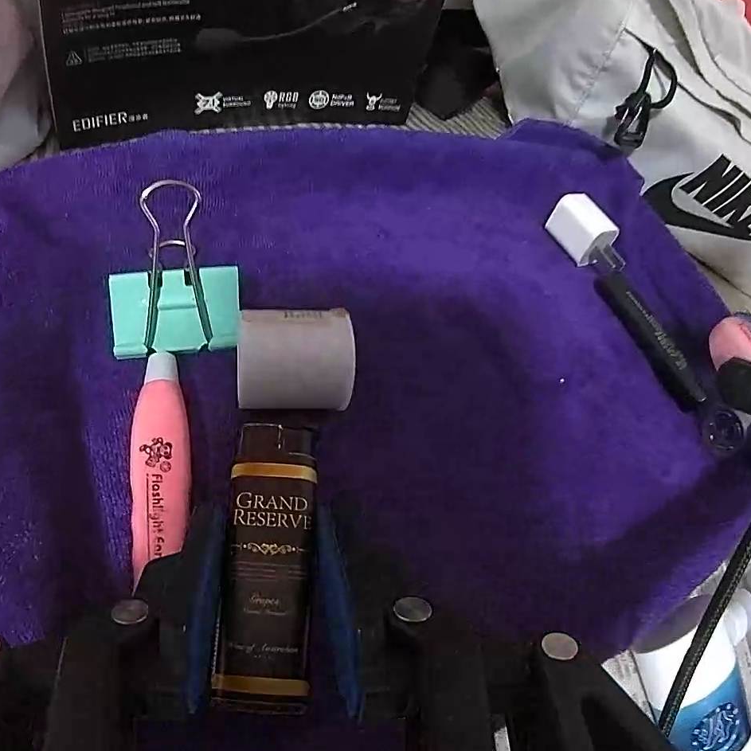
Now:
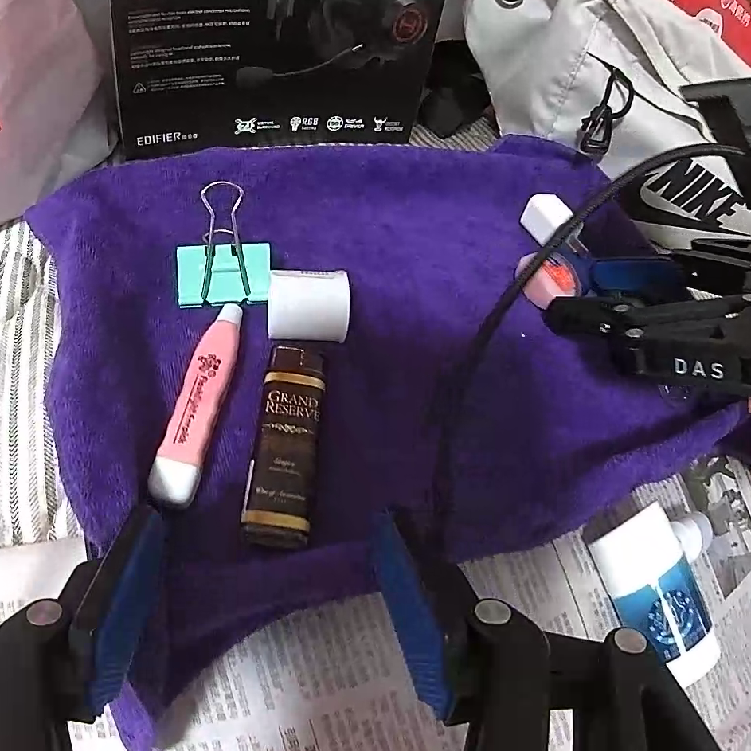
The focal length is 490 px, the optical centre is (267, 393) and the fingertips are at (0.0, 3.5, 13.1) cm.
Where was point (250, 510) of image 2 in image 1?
[221, 674]
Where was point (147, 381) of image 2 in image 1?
[73, 466]
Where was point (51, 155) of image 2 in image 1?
out of view
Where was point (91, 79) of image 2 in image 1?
[15, 53]
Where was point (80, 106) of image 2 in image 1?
[0, 87]
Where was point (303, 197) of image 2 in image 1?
[278, 193]
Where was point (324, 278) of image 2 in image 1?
[316, 322]
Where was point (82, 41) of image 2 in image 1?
out of view
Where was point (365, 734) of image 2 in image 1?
out of view
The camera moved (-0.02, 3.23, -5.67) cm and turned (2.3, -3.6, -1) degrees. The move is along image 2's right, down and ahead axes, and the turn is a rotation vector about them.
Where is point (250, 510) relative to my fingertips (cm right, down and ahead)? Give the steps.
Same point in image 1: (221, 674)
Lens distortion: too large to triangulate
Depth by eye ≈ 15.6 cm
Right of the camera = (x - centre x) * depth / focal length = (250 - 267) * 15.6 / 490 = -0.5 cm
Down from the camera = (y - centre y) * depth / focal length = (510 - 393) * 15.6 / 490 = 3.7 cm
Offset = (right, down, depth) - fingertips = (-0.5, 3.7, 15.6) - (0.0, 3.5, 13.1) = (-0.5, 0.2, 2.5) cm
Would closing now pinch that exact spot? no
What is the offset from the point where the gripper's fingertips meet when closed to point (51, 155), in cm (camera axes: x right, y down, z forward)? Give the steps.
Same point in image 1: out of view, so can't triangulate
Depth by eye ≈ 23.7 cm
Right of the camera ≈ -12.4 cm
Down from the camera ≈ -13.7 cm
Offset = (right, down, depth) - fingertips = (-12.4, -13.7, 23.7) - (0.0, 3.5, 13.1) = (-12.4, -17.2, 10.6) cm
Would closing now pinch that exact spot? no
